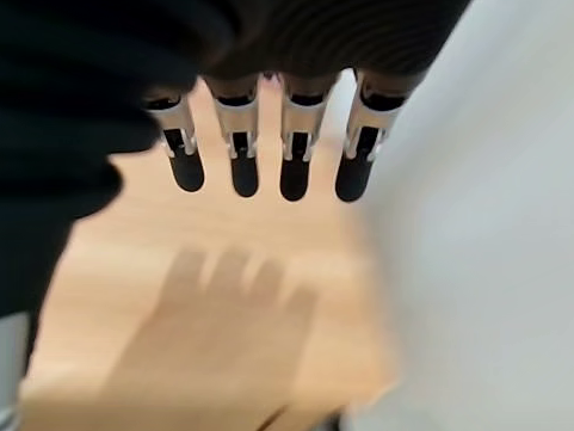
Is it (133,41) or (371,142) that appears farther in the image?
(371,142)

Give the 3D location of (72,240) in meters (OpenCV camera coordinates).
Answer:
(-0.142, 0.016, 0.238)

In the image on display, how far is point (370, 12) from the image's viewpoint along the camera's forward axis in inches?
2.72

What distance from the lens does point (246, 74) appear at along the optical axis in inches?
3.34

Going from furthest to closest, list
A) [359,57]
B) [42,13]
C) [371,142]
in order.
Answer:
[371,142] > [359,57] > [42,13]

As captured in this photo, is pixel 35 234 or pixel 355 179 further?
pixel 355 179

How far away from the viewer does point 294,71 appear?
0.269 feet

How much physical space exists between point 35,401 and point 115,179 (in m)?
0.20

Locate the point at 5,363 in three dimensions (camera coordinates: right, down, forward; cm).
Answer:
(-5.3, 2.8, 6.5)

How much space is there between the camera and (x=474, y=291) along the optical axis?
0.41 metres

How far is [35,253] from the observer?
0.185 feet

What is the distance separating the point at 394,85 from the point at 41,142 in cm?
7.9

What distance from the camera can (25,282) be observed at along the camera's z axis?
0.192ft

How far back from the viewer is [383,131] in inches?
5.51

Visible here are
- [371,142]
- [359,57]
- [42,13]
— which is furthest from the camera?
[371,142]

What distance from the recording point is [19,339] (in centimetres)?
6.5

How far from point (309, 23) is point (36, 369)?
0.724 ft

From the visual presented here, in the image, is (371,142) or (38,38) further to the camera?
(371,142)

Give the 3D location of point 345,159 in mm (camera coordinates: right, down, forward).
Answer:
(23, -22, 159)

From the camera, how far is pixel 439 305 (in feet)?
1.45

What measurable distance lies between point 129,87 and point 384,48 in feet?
0.17
